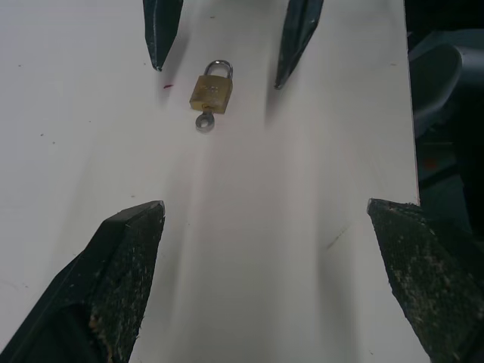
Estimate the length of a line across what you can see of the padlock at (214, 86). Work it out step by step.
Actual size ≈ 2.4 cm
Endpoints: (197, 81), (230, 91)
Apparent size = √((230 - 197)² + (91 - 81)²) = 34 px
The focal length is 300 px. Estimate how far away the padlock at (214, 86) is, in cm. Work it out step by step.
Distance = focal length · actual size / apparent size = 300 · 2.4 / 34 = 21.2 cm
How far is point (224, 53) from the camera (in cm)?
21.8
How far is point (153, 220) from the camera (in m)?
0.09
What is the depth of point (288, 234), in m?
0.17
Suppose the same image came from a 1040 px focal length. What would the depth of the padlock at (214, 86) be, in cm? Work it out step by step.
Distance = focal length · actual size / apparent size = 1040 · 2.4 / 34 = 73.4 cm
